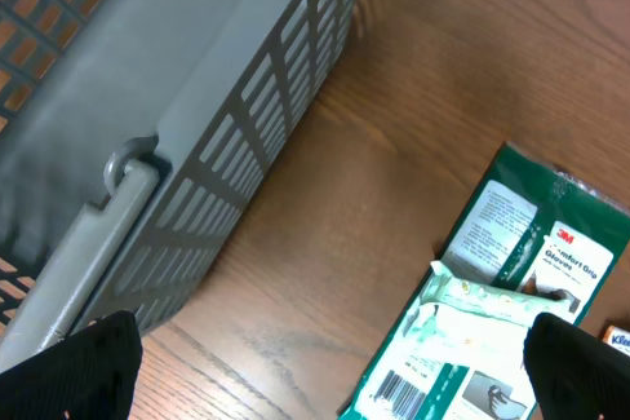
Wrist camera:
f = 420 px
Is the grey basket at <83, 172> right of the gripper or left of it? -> Left, that's it.
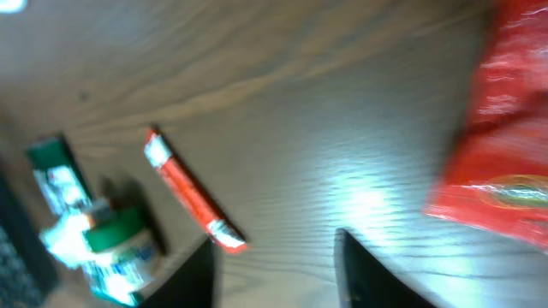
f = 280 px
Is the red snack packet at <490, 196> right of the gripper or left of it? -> Right, that's it.
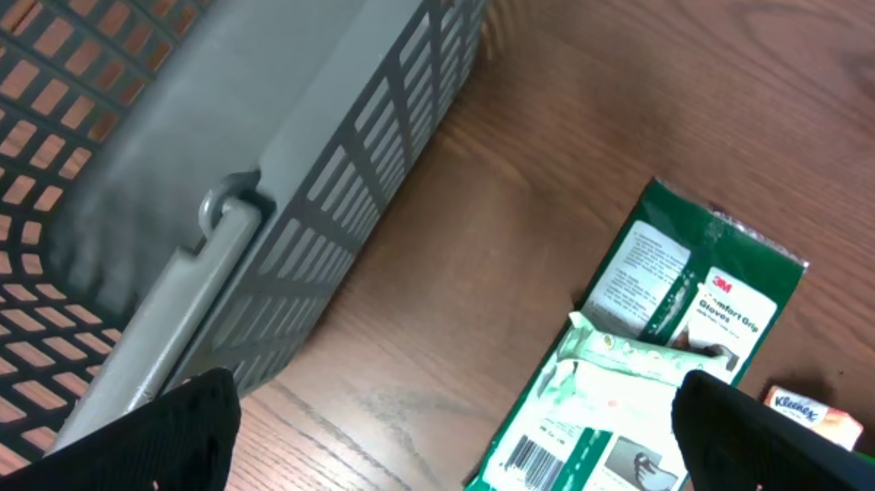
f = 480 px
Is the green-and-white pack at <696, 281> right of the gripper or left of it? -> Right, that's it.
